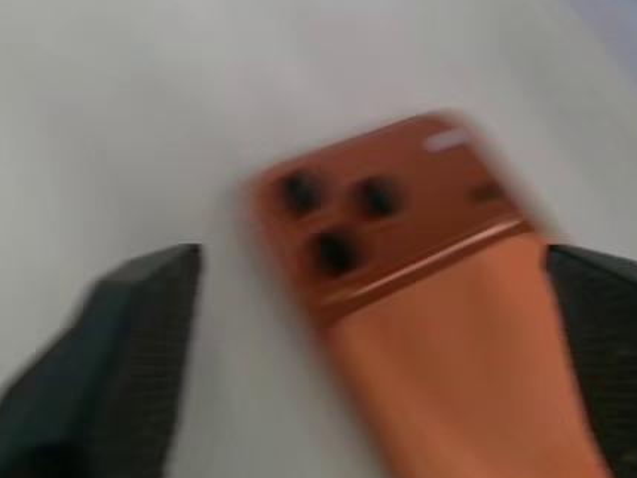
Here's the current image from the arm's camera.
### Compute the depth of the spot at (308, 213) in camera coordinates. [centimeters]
The spot at (308, 213) sits about 15.6 cm away.

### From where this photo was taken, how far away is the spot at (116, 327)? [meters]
It's about 0.069 m away.

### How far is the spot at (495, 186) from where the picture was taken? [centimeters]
Around 16.9 cm.

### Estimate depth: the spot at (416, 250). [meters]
0.154 m, roughly.

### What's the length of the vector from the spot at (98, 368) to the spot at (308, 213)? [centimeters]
9.7 cm

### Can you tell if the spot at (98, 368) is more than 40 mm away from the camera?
yep

